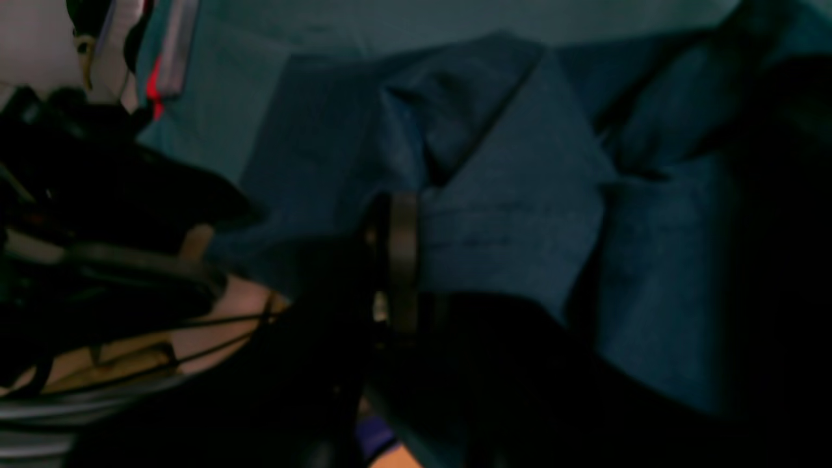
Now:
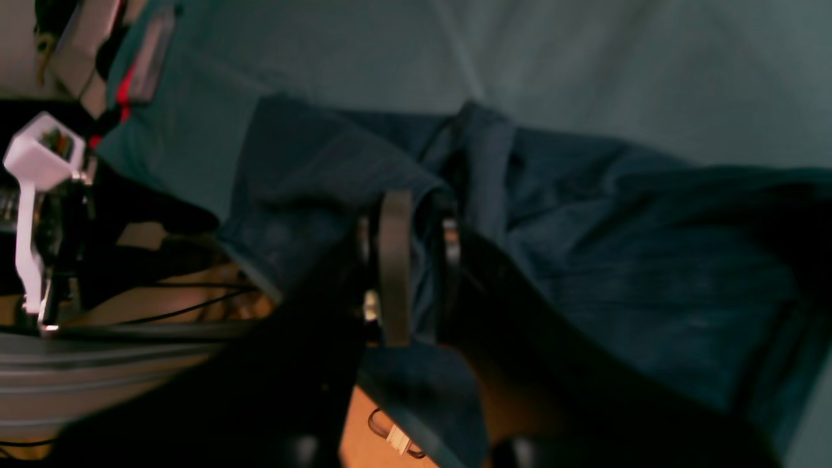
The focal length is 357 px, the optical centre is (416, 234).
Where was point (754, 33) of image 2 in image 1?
out of view
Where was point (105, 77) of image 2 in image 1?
[133, 70]
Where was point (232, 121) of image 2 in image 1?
[264, 104]
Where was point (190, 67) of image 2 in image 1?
[215, 44]
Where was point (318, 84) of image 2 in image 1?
[376, 32]
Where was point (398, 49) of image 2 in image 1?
out of view
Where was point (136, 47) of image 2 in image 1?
[162, 32]
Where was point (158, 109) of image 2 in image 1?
[187, 101]
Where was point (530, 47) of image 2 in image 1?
out of view
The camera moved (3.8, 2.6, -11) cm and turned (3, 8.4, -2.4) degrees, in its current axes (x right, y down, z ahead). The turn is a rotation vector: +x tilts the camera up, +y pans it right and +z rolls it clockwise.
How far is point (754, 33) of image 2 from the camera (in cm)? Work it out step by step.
In image 1: out of view, so can't triangulate
Depth by eye ≈ 17.1 cm
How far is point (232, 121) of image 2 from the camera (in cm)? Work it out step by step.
In image 1: (264, 104)
Lens distortion: small
Corrected for the turn = (264, 104) rotated by (-3, -8.4, 2.4) degrees = (207, 108)
Parallax in x = 207 - 232 = -25 px
Pixels from centre = 207 - 416 = -209 px
Depth = (focal length * move right - pixels from centre * move ahead) / parallax = (357 * 3.8 - (-209) * (-11)) / (-25) = (1356.6 - 2299) / (-25) = -942.4 / (-25) = 37.7 cm
